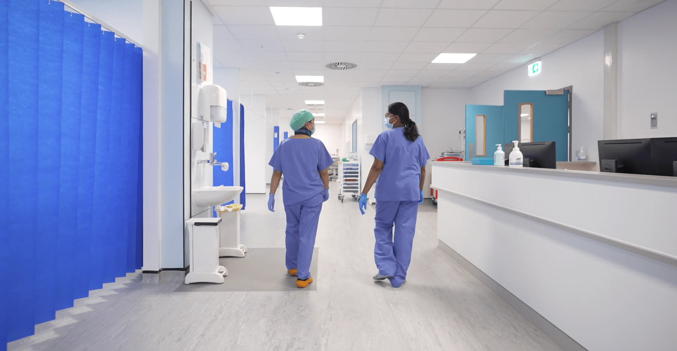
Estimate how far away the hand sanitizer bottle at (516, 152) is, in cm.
261.5
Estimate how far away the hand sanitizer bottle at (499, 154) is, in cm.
282.4
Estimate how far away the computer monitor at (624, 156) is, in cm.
199.0
